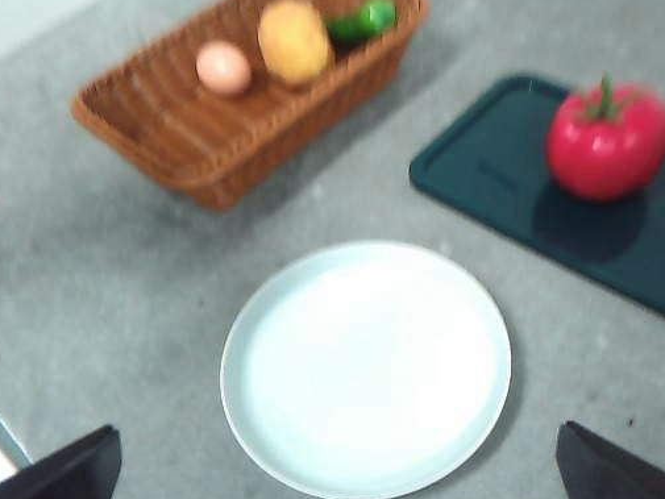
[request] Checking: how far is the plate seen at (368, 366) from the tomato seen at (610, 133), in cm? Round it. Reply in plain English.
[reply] It comes to 22cm.
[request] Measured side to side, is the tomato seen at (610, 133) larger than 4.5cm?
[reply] Yep.
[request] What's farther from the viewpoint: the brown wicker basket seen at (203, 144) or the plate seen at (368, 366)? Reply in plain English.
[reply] Looks like the brown wicker basket.
